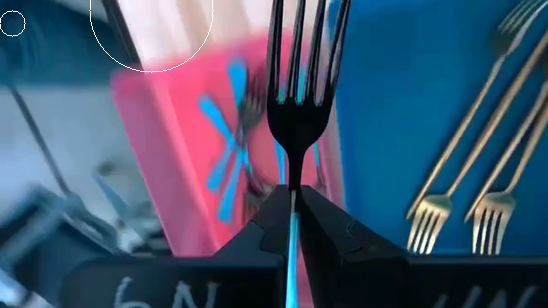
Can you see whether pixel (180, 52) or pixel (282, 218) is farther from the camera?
pixel (180, 52)
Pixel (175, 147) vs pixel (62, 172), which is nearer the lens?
pixel (175, 147)
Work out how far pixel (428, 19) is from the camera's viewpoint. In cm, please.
21.5
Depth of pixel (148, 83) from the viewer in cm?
31.1
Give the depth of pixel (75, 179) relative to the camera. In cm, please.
160.9
